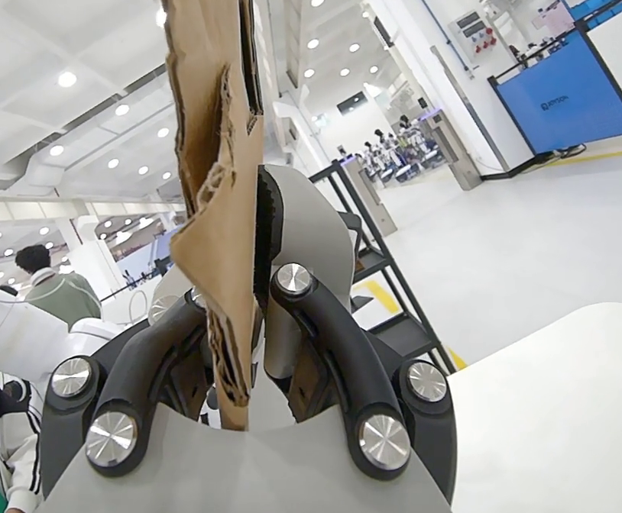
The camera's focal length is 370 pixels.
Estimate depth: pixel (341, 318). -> Pixel (341, 318) sits about 8.7 cm away.
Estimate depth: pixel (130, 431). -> Pixel (130, 431) sits about 6.3 cm away.
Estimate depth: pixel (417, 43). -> Pixel (417, 43) sits about 320.5 cm away.
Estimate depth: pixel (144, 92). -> Pixel (144, 92) sits about 451.1 cm away.
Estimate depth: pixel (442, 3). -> Pixel (442, 3) sits about 301.9 cm away.
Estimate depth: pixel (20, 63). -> Pixel (20, 63) sits about 304.1 cm away.
